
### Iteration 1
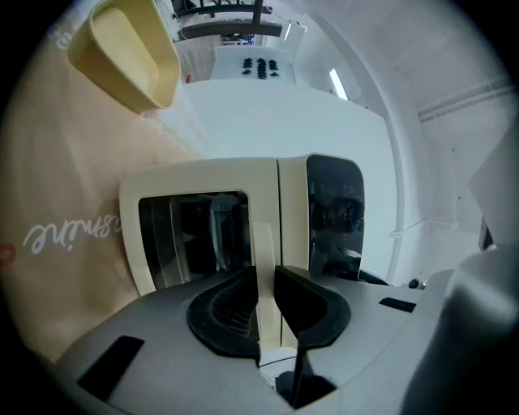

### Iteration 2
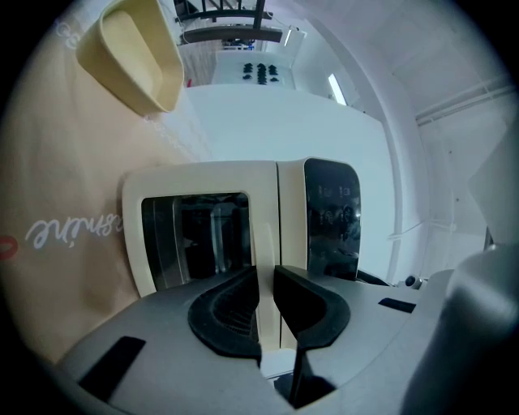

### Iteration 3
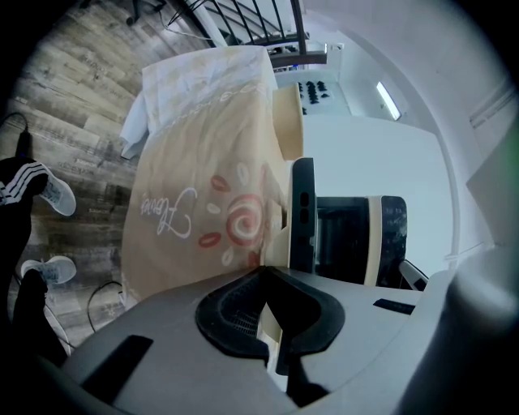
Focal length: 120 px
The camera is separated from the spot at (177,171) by 13.8 cm.
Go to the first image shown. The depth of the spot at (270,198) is 10.6 cm.
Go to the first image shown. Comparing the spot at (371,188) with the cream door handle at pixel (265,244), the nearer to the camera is the cream door handle at pixel (265,244).
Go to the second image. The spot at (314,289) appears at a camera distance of 6.0 cm.
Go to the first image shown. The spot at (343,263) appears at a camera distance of 10.6 cm.
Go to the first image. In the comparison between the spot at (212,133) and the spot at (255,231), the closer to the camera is the spot at (255,231).
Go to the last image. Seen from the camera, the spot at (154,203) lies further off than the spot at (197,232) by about 4.0 cm.
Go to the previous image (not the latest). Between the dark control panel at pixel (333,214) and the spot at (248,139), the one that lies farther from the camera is the spot at (248,139).
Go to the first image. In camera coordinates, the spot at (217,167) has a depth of 10.4 cm.
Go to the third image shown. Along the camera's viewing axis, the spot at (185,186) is 12.9 cm out.
